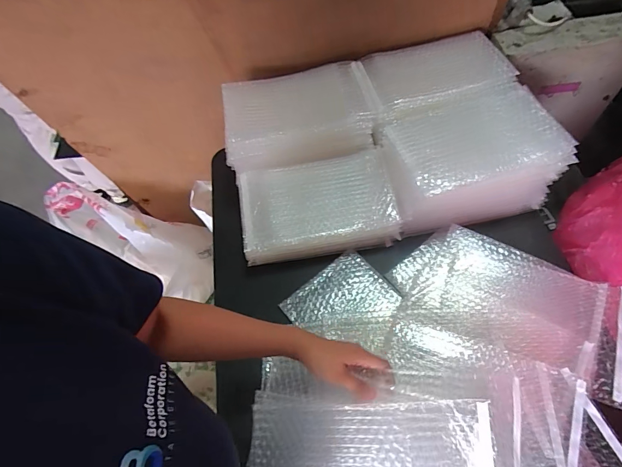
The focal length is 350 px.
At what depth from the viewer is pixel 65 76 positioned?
2.637ft

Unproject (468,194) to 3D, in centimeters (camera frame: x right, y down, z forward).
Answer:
(29.2, -7.0, 63.1)

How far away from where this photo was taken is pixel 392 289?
2.213 feet

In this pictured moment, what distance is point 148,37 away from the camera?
2.418 feet

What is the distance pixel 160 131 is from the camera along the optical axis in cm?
100.2

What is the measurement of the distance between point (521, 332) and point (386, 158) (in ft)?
1.32

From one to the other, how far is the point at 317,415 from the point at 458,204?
0.45 m

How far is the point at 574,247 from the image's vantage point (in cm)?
65.2

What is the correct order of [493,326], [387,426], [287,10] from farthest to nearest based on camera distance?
[287,10]
[493,326]
[387,426]

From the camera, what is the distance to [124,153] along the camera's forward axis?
3.433 feet

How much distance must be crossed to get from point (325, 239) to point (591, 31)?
0.78m

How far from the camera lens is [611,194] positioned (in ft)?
2.02

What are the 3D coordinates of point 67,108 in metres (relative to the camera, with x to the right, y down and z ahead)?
(-0.563, -0.289, 0.883)

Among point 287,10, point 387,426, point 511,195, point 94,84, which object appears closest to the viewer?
point 387,426

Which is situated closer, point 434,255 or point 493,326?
point 493,326

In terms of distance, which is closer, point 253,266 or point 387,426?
point 387,426

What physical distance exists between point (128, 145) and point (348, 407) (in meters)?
0.93

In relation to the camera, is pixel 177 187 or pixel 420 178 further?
pixel 177 187

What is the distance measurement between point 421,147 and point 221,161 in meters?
0.48

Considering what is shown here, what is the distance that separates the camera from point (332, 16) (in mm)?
773

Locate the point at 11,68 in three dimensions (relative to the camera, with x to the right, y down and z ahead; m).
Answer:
(-0.596, -0.329, 0.768)

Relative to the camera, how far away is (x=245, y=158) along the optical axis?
0.73 meters

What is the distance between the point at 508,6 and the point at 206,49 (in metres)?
0.69
